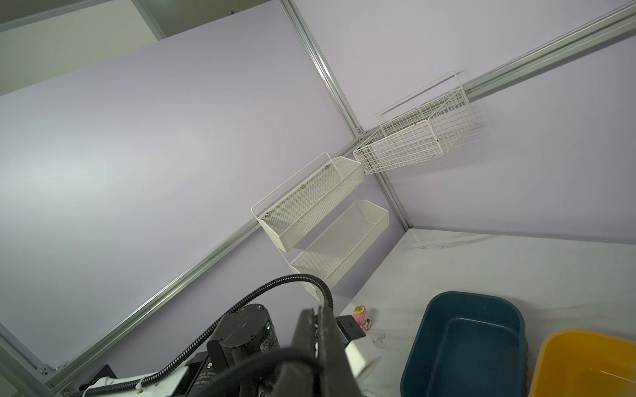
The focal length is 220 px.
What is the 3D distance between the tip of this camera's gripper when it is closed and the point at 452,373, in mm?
498

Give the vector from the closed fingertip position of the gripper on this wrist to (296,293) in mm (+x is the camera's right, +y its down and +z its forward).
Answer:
(-55, 256, 623)

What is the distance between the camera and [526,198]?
1.813ft

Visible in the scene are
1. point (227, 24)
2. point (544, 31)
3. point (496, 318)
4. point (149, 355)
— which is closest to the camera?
point (544, 31)

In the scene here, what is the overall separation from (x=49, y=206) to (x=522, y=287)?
103.9cm

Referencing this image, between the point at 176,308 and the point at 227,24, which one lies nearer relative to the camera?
the point at 176,308

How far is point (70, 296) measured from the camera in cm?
49.5

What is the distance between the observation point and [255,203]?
0.679 meters

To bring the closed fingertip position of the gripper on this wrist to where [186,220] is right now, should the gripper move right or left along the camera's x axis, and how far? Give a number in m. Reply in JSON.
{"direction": "left", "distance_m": 0.341}

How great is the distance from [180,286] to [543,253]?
874 mm

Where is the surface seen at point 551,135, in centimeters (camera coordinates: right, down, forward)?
(48.2, -10.6, 45.2)

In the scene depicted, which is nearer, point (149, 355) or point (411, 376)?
point (411, 376)

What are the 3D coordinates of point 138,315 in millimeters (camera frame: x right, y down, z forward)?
(-420, 279, 534)

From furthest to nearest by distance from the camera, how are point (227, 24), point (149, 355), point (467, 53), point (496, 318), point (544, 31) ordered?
point (227, 24) → point (149, 355) → point (467, 53) → point (496, 318) → point (544, 31)

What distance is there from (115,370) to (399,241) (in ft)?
2.916

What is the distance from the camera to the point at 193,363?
30.1 centimetres

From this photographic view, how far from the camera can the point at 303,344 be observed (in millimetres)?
72

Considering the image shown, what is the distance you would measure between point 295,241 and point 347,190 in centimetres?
20.7

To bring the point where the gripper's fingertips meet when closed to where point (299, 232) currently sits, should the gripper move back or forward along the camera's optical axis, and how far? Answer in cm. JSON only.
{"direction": "forward", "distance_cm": 49.3}

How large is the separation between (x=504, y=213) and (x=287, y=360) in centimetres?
76.2

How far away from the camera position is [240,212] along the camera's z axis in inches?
25.96

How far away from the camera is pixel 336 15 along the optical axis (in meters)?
0.661

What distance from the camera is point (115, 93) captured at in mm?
549

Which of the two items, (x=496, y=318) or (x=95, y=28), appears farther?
(x=95, y=28)

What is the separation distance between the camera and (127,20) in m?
0.735

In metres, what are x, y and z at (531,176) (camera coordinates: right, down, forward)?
(0.507, -0.032, 0.518)

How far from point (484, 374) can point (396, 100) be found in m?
0.624
